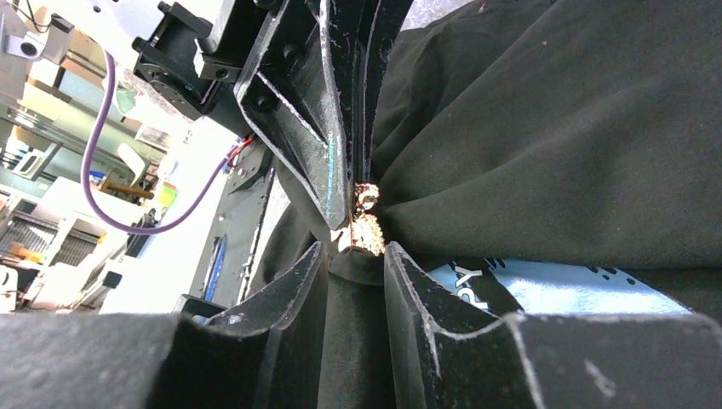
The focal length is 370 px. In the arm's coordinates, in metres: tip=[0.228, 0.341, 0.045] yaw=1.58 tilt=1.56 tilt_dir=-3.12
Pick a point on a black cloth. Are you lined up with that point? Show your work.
Black cloth: at (547, 157)
Going straight down, the gripper lands at: (362, 251)
Gap right in the image ≈ 0.074 m
Gap up in the image ≈ 0.023 m
Image right, in the arm's axes = (cos(yaw), sin(yaw)) = (cos(1.58), sin(1.58)) = (-0.009, 1.000)
Image up, in the arm's axes = (-sin(yaw), cos(yaw)) = (-1.000, -0.009)
Move = gap right × image right + gap up × image up = 0.074 × (-0.009, 1.000) + 0.023 × (-1.000, -0.009) = (-0.024, 0.074) m
New position = tip + move = (0.228, 0.341) + (-0.024, 0.074) = (0.204, 0.415) m
Distance to move = √((-0.024)² + 0.074²) = 0.078 m
Lined up (within 0.02 m)? 0.078 ≥ 0.02, so no
